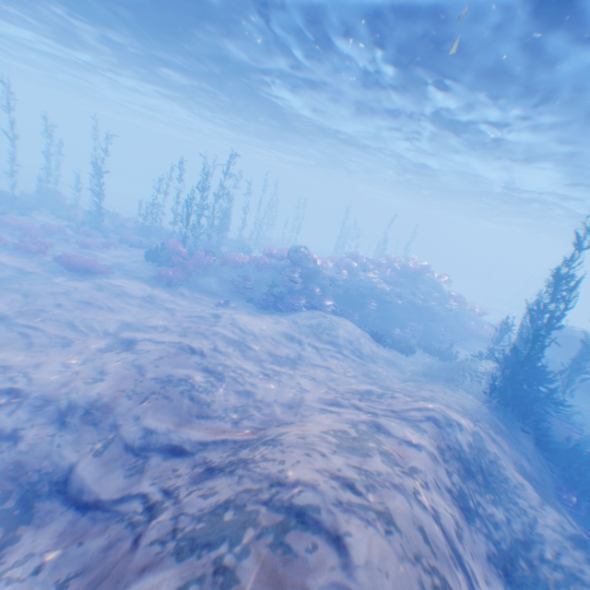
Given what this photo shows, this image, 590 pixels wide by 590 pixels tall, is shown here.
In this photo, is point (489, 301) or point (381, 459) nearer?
point (381, 459)

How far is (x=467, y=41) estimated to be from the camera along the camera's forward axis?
9.77 metres

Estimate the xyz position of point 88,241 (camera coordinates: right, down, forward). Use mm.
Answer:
(-13374, -3485, 19062)

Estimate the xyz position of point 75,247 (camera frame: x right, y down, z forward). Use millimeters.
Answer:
(-13788, -2977, 18500)

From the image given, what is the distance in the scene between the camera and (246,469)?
410 centimetres

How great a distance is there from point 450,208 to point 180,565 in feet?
195

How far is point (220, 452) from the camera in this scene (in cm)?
524

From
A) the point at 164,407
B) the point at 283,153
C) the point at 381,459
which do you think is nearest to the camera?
the point at 381,459

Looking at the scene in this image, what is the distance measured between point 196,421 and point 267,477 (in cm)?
318

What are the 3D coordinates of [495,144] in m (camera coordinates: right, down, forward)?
(12.00, -9.02, 17.66)

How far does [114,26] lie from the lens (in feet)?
54.6

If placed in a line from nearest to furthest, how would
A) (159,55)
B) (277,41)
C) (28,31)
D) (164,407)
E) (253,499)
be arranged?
(253,499)
(164,407)
(277,41)
(159,55)
(28,31)

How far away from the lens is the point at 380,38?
1093cm

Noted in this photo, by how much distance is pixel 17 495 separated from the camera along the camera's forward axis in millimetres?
4664

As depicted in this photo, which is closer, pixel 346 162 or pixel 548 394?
pixel 548 394

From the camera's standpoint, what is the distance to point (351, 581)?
8.68 feet

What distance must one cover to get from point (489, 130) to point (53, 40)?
31.4m

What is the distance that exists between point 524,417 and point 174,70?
28177 millimetres

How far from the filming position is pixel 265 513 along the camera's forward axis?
3207 mm

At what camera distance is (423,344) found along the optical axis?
18.2 meters

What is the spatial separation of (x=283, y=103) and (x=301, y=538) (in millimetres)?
24804

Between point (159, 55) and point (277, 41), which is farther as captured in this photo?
point (159, 55)

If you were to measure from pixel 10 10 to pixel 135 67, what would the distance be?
715cm
